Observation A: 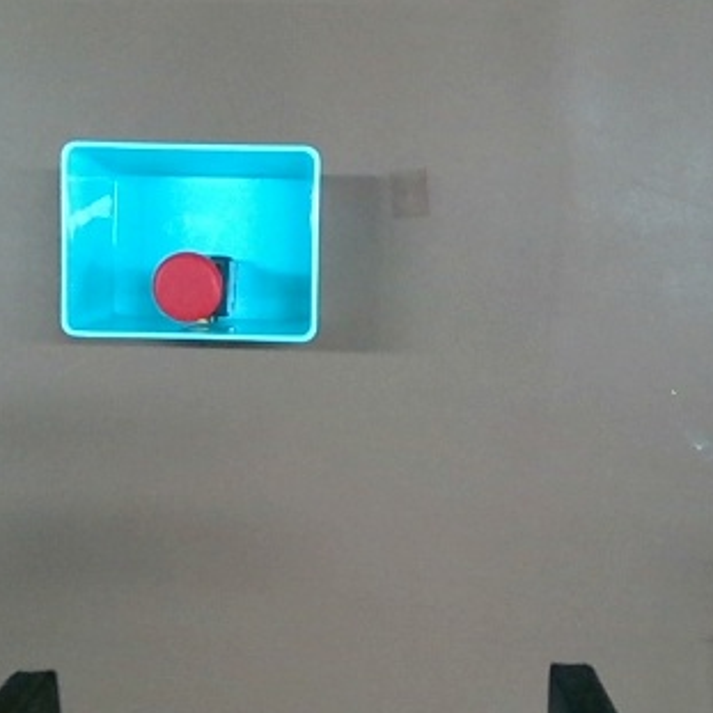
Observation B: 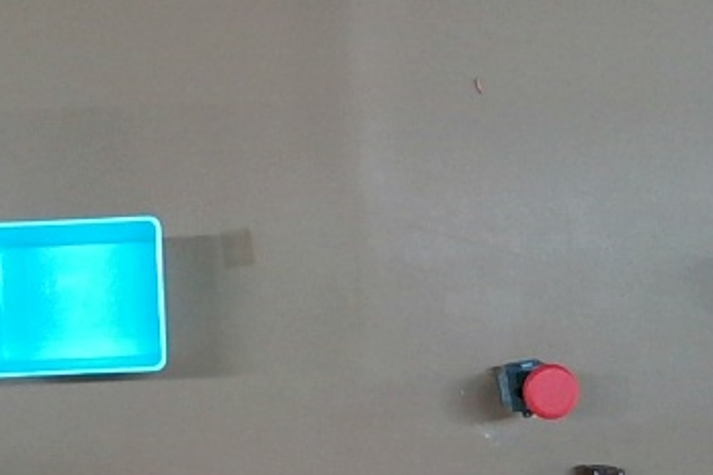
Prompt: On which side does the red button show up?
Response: right

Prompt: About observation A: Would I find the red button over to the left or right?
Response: left

